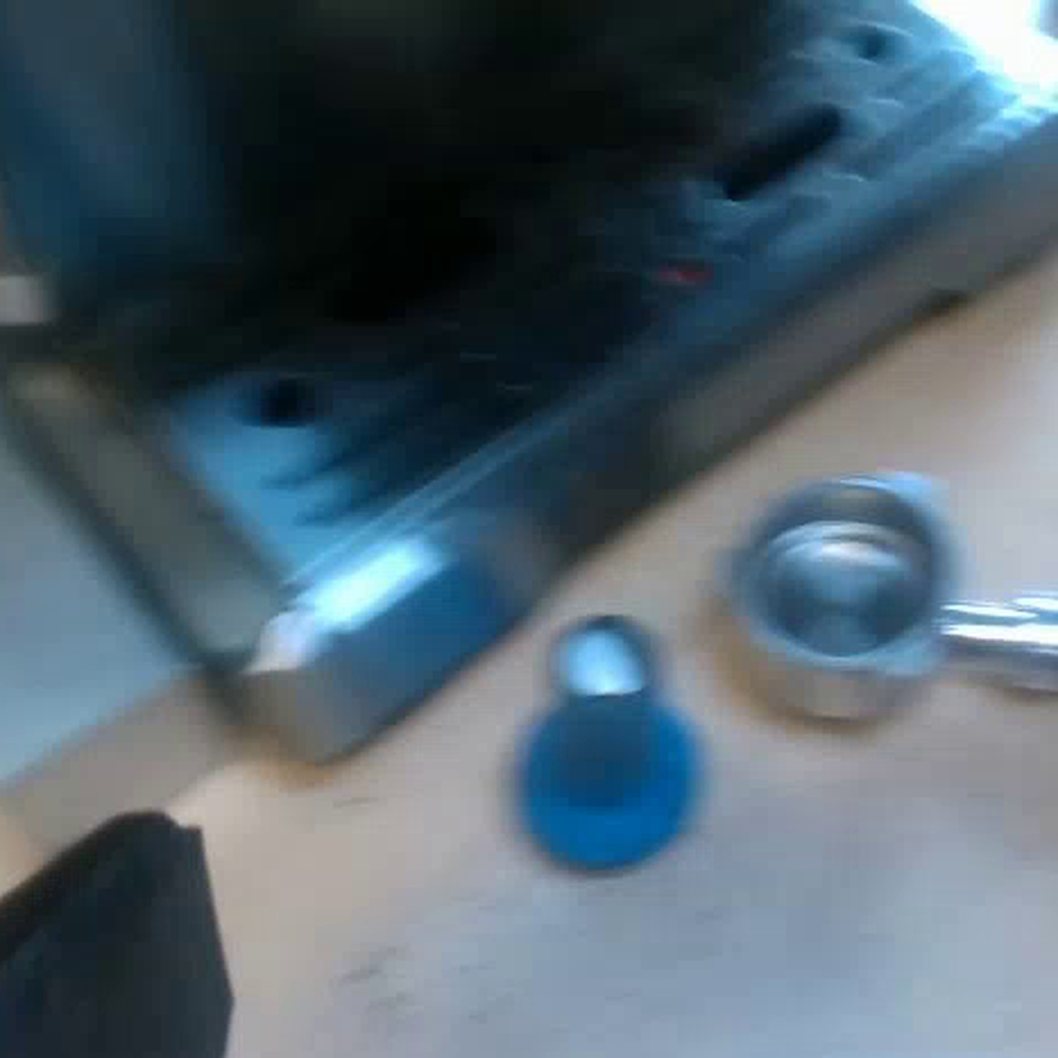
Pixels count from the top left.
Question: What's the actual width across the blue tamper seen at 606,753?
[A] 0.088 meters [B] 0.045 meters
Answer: [B]

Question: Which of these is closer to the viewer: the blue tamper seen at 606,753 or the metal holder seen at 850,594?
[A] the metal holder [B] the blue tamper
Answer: [B]

